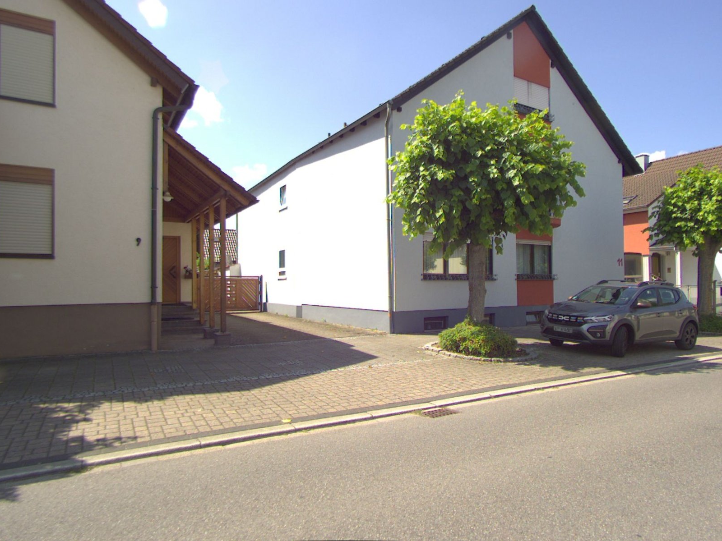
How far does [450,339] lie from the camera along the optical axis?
9.50 m

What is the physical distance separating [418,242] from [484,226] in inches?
129

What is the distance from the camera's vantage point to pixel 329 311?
601 inches

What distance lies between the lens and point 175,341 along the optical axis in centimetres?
947

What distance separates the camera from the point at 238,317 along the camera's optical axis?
50.6 feet

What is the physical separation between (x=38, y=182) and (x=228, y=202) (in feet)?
13.5

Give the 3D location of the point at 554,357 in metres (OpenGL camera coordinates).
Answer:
(3.75, -1.63, -8.75)

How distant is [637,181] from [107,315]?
30.6m

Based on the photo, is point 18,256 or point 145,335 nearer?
point 18,256

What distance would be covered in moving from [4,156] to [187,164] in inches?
146

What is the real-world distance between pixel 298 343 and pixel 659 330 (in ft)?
27.3

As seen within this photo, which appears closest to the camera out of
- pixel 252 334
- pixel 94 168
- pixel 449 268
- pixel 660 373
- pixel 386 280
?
pixel 660 373

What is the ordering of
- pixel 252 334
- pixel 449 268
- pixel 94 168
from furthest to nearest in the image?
pixel 449 268 > pixel 252 334 > pixel 94 168

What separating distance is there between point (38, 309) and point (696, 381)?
11.3 m

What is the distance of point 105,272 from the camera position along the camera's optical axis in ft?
28.7

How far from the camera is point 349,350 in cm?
907

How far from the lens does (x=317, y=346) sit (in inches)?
371

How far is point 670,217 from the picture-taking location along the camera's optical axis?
14.9 meters

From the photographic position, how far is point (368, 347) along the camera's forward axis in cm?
944

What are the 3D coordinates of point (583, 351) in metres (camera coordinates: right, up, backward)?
(4.65, -1.64, -9.45)

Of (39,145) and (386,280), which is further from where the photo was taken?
(386,280)

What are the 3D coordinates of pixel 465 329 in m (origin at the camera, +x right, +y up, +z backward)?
(2.15, -1.18, -9.25)
